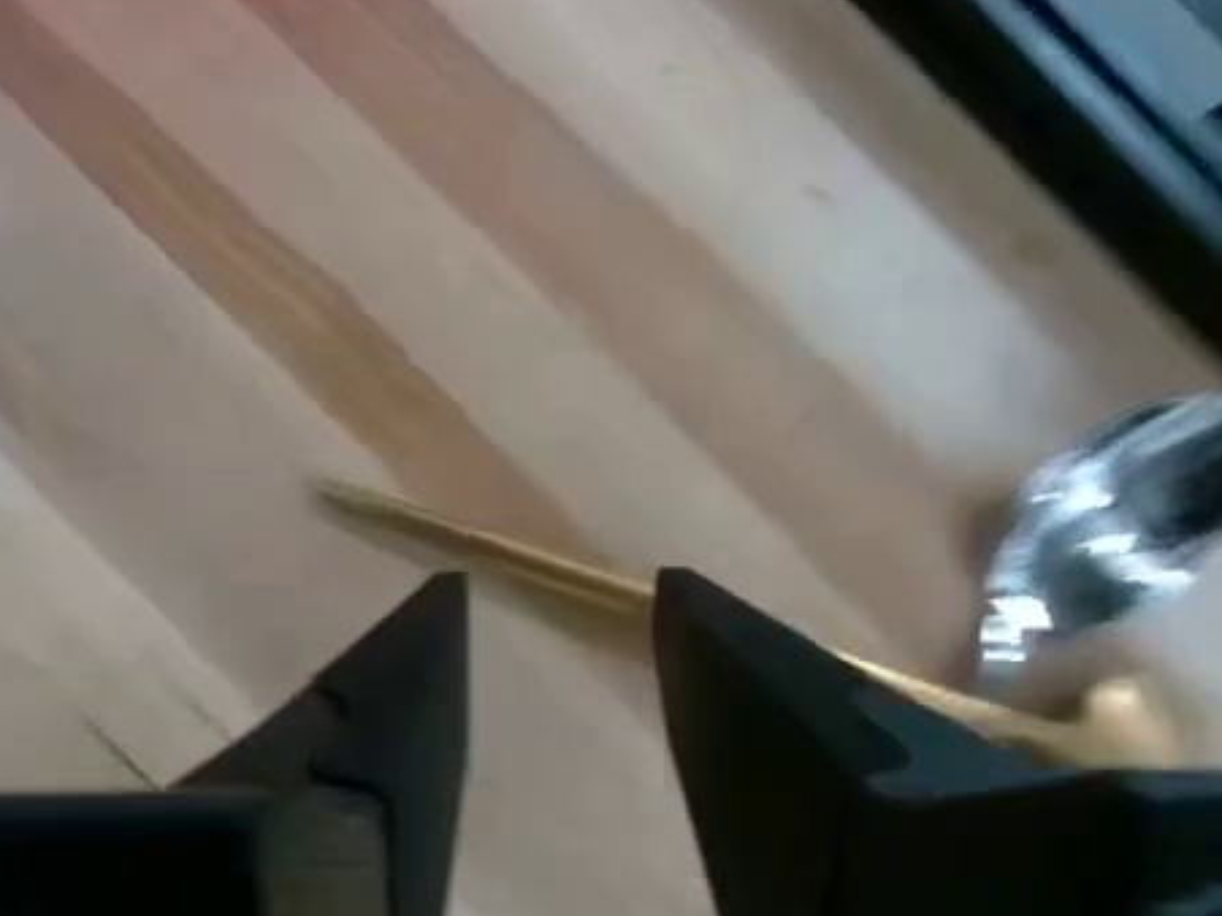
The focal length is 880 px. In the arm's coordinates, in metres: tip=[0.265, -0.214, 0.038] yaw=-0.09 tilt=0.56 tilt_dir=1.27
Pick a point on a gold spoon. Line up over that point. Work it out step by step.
Gold spoon: at (1114, 738)
Going straight down, the gripper lands at: (507, 614)
Gap right in the picture ≈ 0.124 m
Gap up in the picture ≈ -0.024 m
Picture right, in the arm's axes = (cos(yaw), sin(yaw)) = (cos(-0.09), sin(-0.09)) = (0.996, -0.090)
Picture up, in the arm's axes = (-sin(yaw), cos(yaw)) = (0.090, 0.996)
Move = gap right × picture right + gap up × picture up = 0.124 × (0.996, -0.090) + (-0.024) × (0.090, 0.996) = (0.121, -0.035) m
Target = tip + move = (0.265, -0.214) + (0.121, -0.035) = (0.386, -0.249) m
Length of the move = √(0.121² + (-0.035)²) = 0.126 m
Already lined up (within 0.02 m)? 0.126 ≥ 0.02, so no
